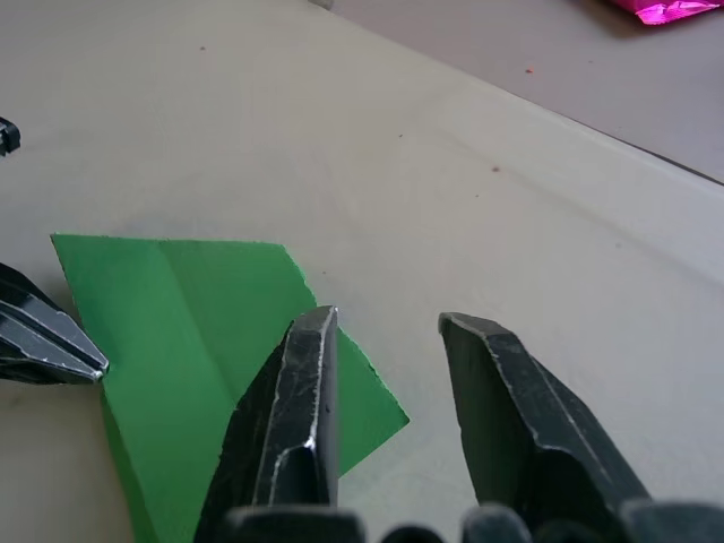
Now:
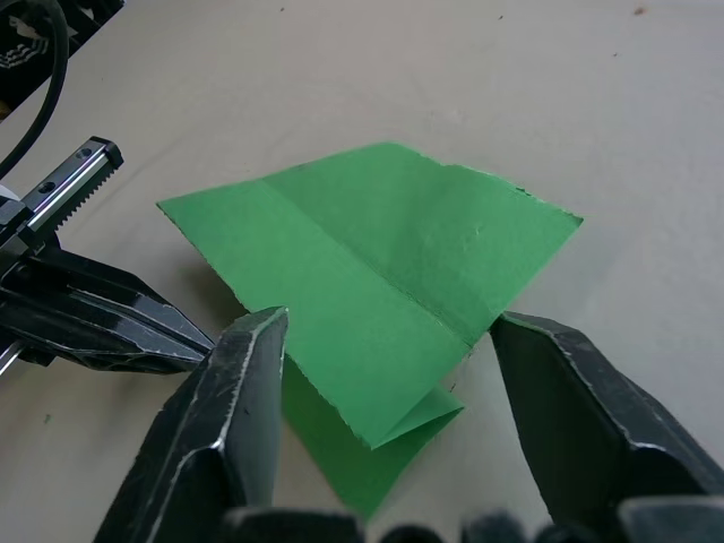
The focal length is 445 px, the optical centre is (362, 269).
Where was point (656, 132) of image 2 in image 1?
[491, 266]
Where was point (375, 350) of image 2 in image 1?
hidden
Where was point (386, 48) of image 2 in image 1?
[299, 134]
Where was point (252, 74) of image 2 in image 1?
[162, 112]
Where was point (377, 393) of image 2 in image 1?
hidden
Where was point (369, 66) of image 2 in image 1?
[282, 145]
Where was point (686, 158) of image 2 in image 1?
[507, 290]
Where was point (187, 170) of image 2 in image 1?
[71, 189]
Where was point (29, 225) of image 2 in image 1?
out of view
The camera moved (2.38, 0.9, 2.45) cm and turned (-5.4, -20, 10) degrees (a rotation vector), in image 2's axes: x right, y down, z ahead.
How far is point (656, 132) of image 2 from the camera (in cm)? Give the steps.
Match in image 1: (491, 266)
Lens distortion: small
With the camera's turn undone = (491, 266) rotated by (5.4, 20, -10) degrees = (681, 177)
Parallax in y = 177 − 132 = 45 px
Pixels from centre = 177 − 269 = -92 px
Depth = (focal length × move down − pixels from centre × move ahead) / parallax = (445 × 0.9 − (-92) × 2.45) / 45 = (400.5 − (-225.4)) / 45 = 625.9 / 45 = 13.9 cm
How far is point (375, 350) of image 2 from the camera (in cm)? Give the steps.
Match in image 1: hidden, so can't triangulate
Depth by eye ≈ 11.5 cm
